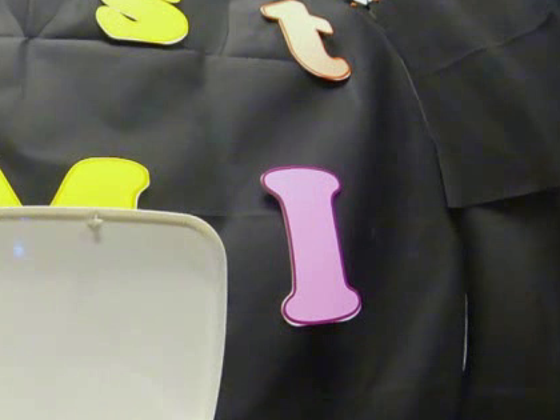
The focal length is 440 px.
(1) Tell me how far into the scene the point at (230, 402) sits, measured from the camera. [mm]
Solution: 581 millimetres.
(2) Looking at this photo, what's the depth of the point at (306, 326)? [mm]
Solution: 663 millimetres.
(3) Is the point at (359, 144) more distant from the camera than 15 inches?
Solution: Yes.
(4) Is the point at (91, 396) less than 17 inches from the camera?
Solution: Yes.
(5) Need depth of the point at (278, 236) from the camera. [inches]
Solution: 26.6 inches.
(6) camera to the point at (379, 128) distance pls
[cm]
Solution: 88.5 centimetres.
